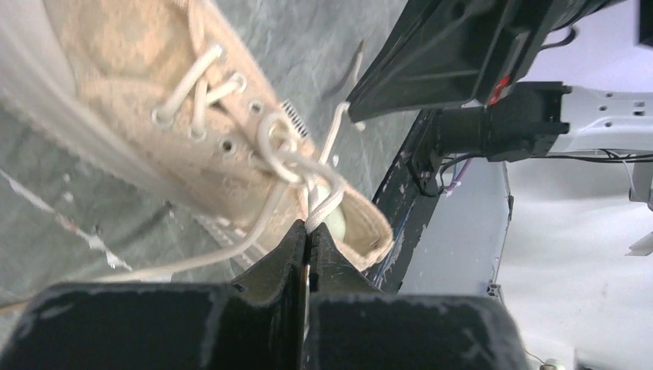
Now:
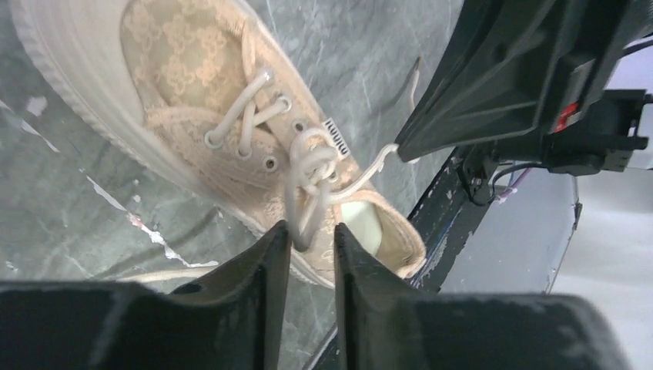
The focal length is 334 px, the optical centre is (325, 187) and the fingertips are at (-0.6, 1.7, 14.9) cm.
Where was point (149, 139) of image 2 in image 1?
[83, 114]
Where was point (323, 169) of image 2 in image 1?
[285, 153]
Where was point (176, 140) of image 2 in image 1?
[118, 116]
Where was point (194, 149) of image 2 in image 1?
[140, 127]
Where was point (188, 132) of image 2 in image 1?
[131, 107]
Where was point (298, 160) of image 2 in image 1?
[258, 142]
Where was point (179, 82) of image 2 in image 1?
[117, 53]
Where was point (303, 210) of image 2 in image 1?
[268, 196]
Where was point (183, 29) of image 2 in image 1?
out of view
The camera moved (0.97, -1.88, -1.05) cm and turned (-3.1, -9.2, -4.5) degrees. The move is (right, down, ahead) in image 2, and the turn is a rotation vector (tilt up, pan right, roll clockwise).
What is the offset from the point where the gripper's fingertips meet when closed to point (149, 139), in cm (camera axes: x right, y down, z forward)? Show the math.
Same point in image 1: (83, 114)
Lens distortion: small
With the camera's turn undone = (83, 114) rotated by (3.1, 9.2, 4.5) degrees = (161, 87)
Parallax in y = 87 - 139 = -52 px
Pixels from centre = 87 - 187 = -100 px
Depth = (focal length * move down - pixels from centre * move ahead) / parallax = (334 * (-1.88) - (-100) * (-1.05)) / (-52) = (-627.92 - 105) / (-52) = -732.92 / (-52) = 14.1 cm
Right of the camera = (x - centre x) * depth / focal length = (149 - 325) * 14.1 / 334 = -7.4 cm
Down from the camera = (y - centre y) * depth / focal length = (139 - 187) * 14.1 / 334 = -2.0 cm
From the fingertips = (right, down, depth) - fingertips = (-7.4, -2.0, 14.1) - (-0.6, 1.7, 14.9) = (-6.8, -3.7, -0.8) cm
Between the fingers? no
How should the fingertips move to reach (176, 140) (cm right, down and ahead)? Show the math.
Same point in image 1: (118, 116)
Lens distortion: small
With the camera's turn undone = (118, 116) rotated by (3.1, 9.2, 4.5) degrees = (190, 90)
Parallax in y = 90 - 140 = -50 px
Pixels from centre = 90 - 187 = -97 px
Depth = (focal length * move down - pixels from centre * move ahead) / parallax = (334 * (-1.88) - (-97) * (-1.05)) / (-50) = (-627.92 - 101.85) / (-50) = -729.77 / (-50) = 14.6 cm
Right of the camera = (x - centre x) * depth / focal length = (176 - 325) * 14.6 / 334 = -6.5 cm
Down from the camera = (y - centre y) * depth / focal length = (140 - 187) * 14.6 / 334 = -2.1 cm
From the fingertips = (right, down, depth) - fingertips = (-6.5, -2.1, 14.6) - (-0.6, 1.7, 14.9) = (-5.9, -3.8, -0.3) cm
Between the fingers? no
